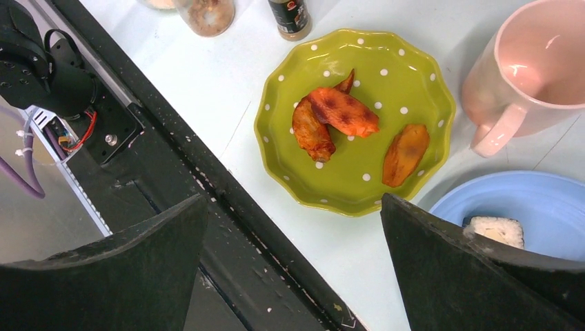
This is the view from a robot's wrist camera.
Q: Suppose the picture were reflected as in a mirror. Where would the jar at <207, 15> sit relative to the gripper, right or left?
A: right
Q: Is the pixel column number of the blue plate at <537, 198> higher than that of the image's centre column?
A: yes
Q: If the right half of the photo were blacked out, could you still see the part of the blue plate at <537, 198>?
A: no
